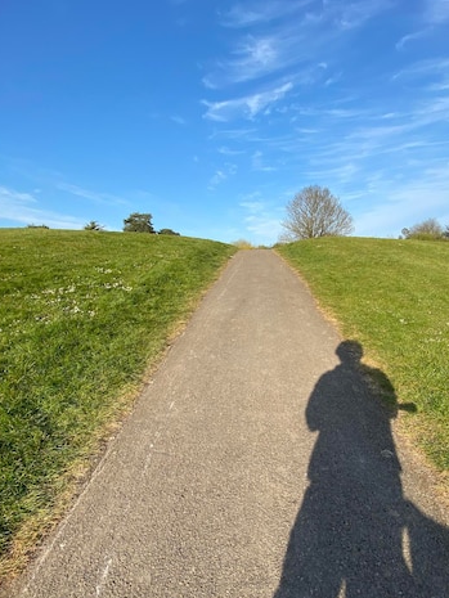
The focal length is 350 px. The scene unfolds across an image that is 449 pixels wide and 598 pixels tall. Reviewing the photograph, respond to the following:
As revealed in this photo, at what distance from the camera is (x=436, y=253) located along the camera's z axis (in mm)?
26080

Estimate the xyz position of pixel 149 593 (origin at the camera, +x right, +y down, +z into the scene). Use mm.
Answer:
(-668, 2634, 2837)

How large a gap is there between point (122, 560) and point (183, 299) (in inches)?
387

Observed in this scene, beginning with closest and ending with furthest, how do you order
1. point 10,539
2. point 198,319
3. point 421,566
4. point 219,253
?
point 421,566 < point 10,539 < point 198,319 < point 219,253

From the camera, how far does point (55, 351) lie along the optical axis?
7.29 metres

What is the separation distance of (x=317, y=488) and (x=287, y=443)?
36.8 inches

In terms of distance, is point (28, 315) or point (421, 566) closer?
point (421, 566)

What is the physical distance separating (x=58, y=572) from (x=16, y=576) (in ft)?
1.25

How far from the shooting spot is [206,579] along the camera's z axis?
115 inches

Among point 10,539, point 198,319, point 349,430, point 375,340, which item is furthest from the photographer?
point 198,319

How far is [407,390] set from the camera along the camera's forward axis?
236 inches

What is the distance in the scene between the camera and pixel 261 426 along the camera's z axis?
205 inches

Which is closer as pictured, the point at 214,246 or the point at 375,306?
the point at 375,306

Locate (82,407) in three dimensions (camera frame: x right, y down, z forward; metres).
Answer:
(-2.32, 1.81, 5.67)

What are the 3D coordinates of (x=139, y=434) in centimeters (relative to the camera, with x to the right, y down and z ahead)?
(-128, 207, 513)

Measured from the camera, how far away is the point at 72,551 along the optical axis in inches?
129

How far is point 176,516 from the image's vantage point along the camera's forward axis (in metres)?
3.61

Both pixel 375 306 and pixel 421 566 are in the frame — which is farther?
pixel 375 306

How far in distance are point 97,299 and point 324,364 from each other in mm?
7141

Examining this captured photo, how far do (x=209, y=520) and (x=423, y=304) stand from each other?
1076cm

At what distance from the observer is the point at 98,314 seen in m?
9.52

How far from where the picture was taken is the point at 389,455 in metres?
4.38

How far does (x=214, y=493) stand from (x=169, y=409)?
6.82 ft
